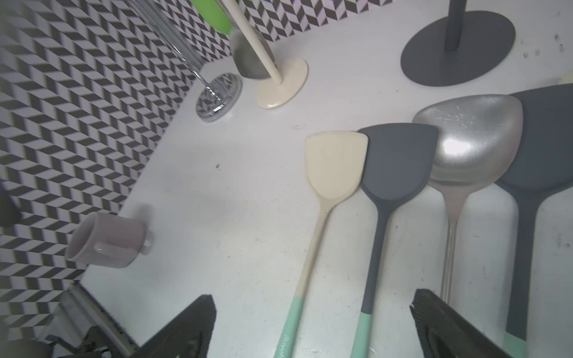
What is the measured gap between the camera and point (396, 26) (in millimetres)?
374

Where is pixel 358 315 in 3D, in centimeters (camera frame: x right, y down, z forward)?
(6.8, 13.0, 21.3)

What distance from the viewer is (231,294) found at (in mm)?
286

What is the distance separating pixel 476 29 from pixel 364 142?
0.24m

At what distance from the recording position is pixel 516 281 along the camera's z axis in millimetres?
170

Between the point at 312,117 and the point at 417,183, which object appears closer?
the point at 417,183

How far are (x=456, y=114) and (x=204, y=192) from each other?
16.22 inches

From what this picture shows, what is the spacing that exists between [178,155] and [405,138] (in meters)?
0.51

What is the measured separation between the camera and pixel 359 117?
320mm

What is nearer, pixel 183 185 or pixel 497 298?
pixel 497 298

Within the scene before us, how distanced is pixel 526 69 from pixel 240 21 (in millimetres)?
419

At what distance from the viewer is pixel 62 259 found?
51.2 cm

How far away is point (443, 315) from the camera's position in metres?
0.08

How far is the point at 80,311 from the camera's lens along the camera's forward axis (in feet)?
1.40

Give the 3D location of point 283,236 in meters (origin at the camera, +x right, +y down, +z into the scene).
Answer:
(-0.015, 0.070, 0.288)

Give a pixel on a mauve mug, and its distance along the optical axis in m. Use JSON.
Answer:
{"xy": [106, 244], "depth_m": 0.389}

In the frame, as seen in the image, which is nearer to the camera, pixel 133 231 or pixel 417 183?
pixel 417 183

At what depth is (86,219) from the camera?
43.0cm
